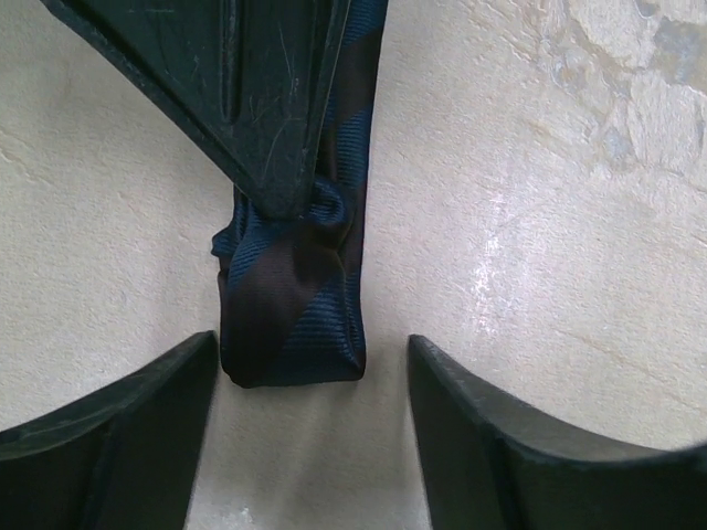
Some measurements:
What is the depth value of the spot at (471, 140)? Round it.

17 centimetres.

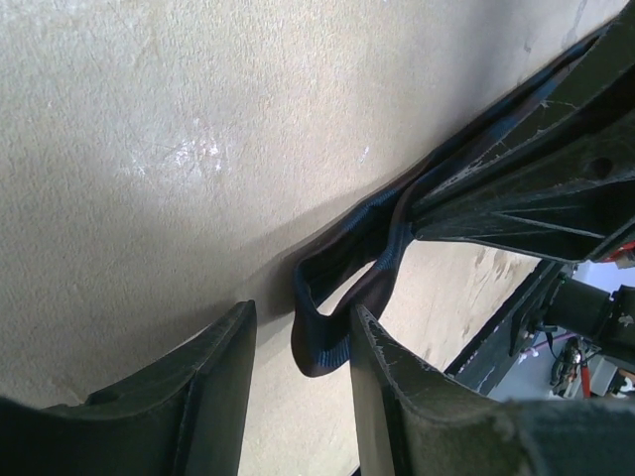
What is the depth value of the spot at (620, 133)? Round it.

14 centimetres.

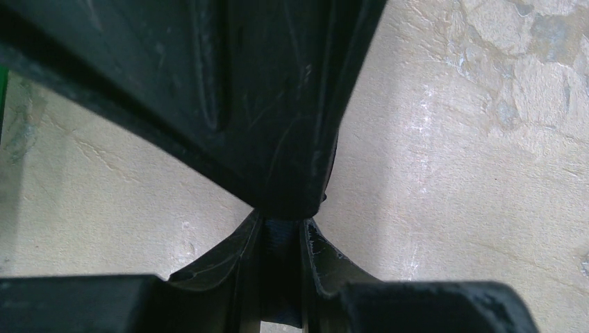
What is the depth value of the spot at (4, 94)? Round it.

16 centimetres.

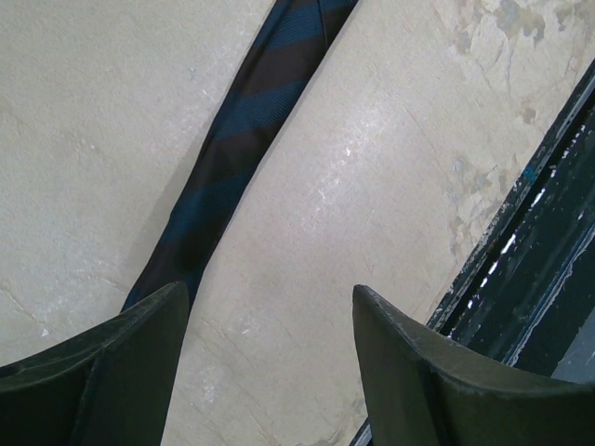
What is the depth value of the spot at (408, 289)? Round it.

30 centimetres.

